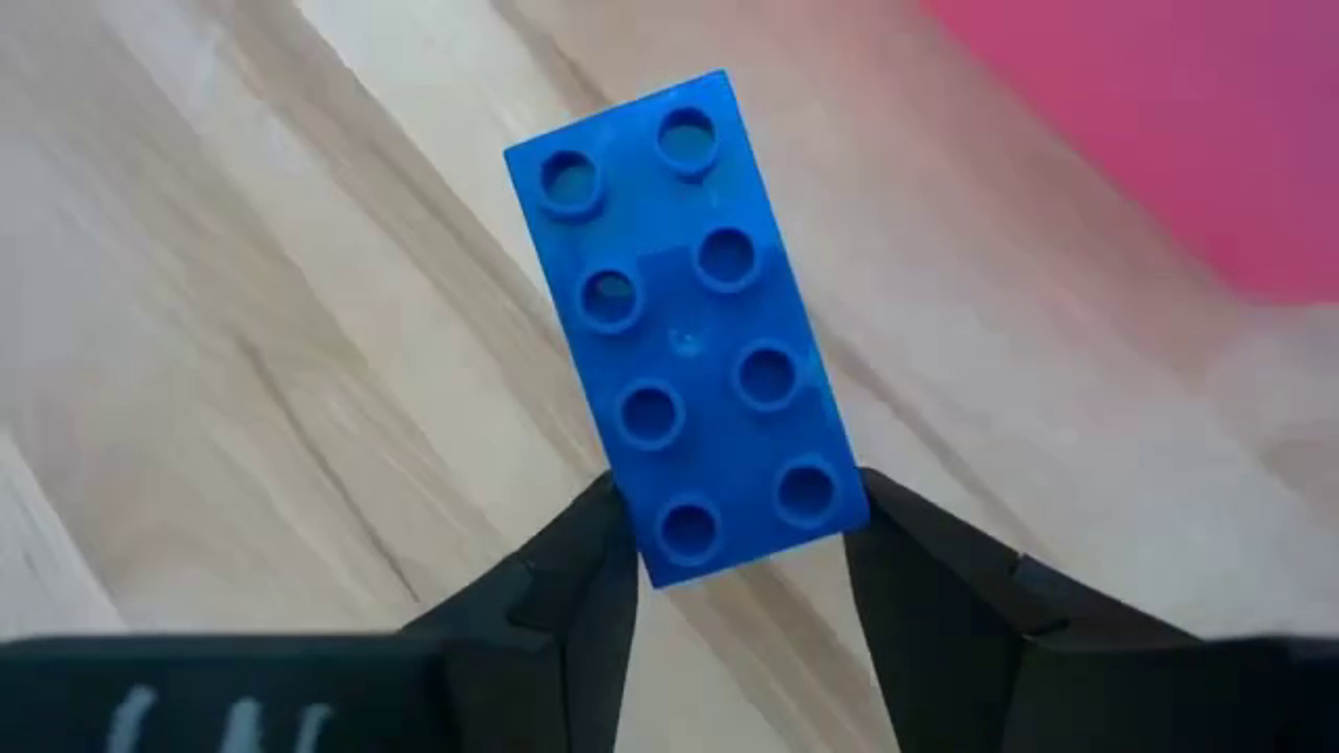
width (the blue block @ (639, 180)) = 0.032 m.
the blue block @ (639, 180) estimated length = 0.064 m.
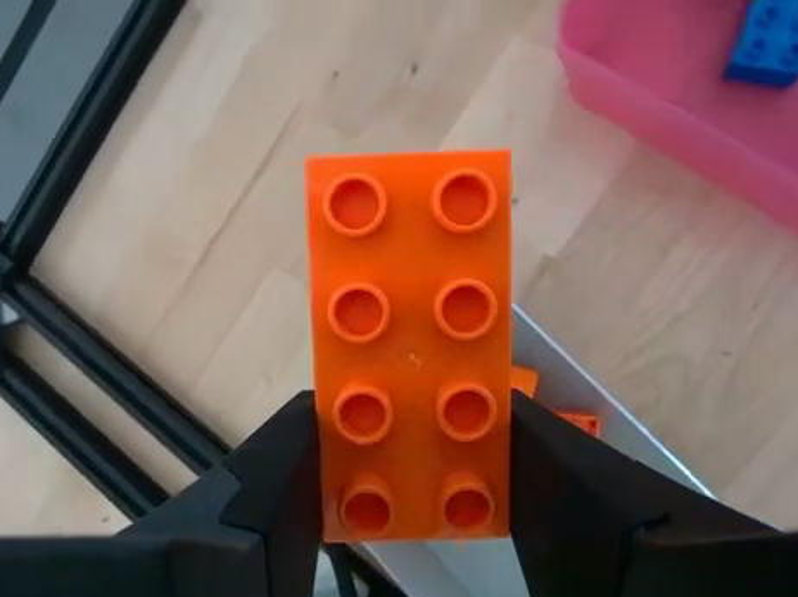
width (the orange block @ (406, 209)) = 0.032 m.
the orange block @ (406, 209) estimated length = 0.063 m.
